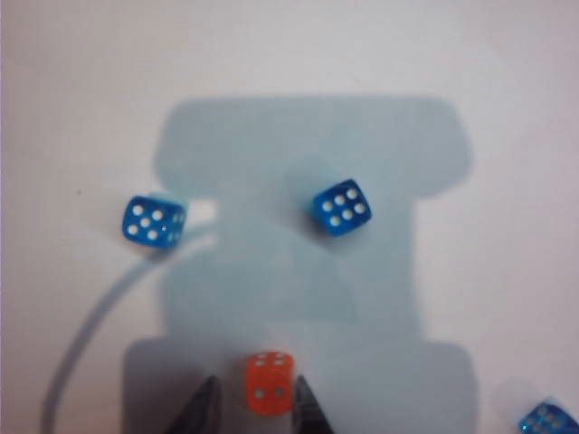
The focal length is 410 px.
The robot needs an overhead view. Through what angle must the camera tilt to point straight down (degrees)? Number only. 2
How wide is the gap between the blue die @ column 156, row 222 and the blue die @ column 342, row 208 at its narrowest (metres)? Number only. 0.03
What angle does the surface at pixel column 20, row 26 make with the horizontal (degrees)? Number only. 0
